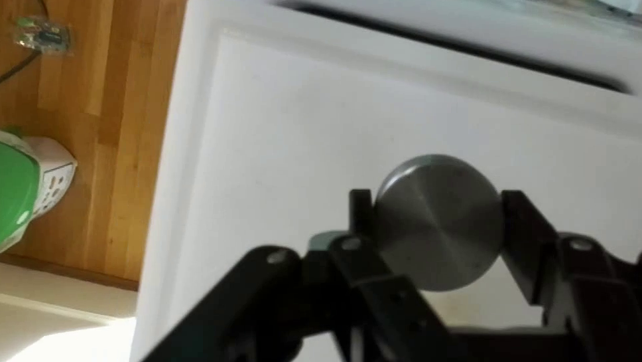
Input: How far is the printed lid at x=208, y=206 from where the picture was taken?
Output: I don't see the printed lid anywhere in the frame.
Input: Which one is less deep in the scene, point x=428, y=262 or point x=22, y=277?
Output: Point x=428, y=262.
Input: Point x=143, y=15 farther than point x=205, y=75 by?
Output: 0.984 m.
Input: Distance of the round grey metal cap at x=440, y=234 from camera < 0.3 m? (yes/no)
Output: Yes.
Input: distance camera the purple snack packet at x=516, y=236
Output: I can't see the purple snack packet here.
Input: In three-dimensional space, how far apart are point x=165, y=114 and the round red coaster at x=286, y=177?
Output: The camera can't see the round red coaster from here.
